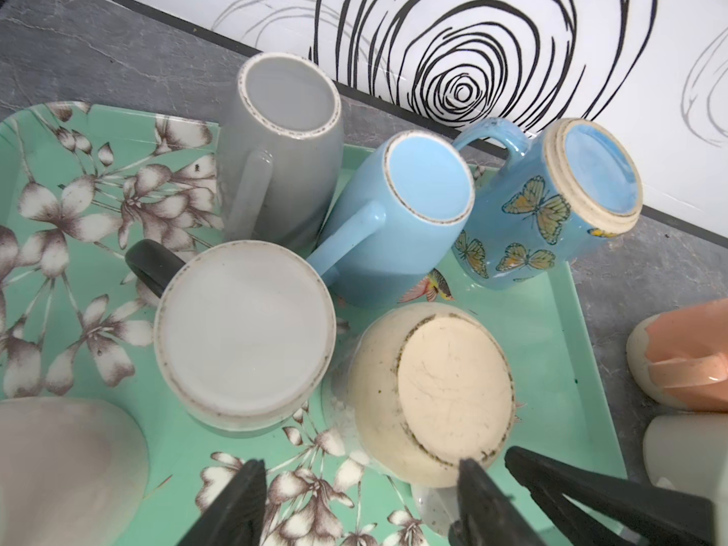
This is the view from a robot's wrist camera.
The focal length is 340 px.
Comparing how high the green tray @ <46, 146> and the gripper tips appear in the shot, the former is higher.
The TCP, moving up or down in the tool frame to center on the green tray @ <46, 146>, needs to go 6.1 cm up.
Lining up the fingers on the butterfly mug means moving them 12.8 cm right and 3.6 cm up.
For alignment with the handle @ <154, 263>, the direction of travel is left.
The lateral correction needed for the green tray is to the left.
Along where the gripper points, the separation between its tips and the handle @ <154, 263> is 9.2 cm.
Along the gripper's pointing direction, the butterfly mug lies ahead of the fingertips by 14.7 cm.
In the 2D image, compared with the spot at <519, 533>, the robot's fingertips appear higher.
